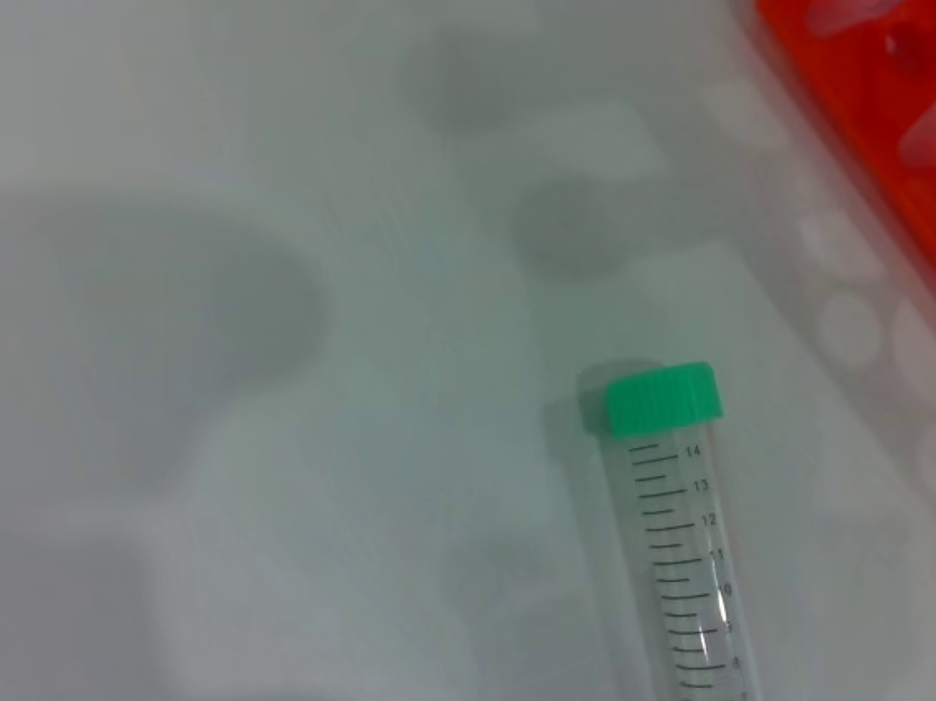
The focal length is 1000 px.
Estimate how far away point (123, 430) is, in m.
0.159
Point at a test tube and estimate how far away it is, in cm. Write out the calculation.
Pixel: (663, 412)
Edge pixels: (631, 564), (729, 552)
Span in pixels = sqrt((729 - 631)^2 + (564 - 552)^2) = 99 px
Actual span: about 1.9 cm
Depth = focal length * actual span / span in pixels = 1000 * 1.9 / 99 = 19.2 cm
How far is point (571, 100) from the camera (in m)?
0.201
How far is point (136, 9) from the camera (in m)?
0.172
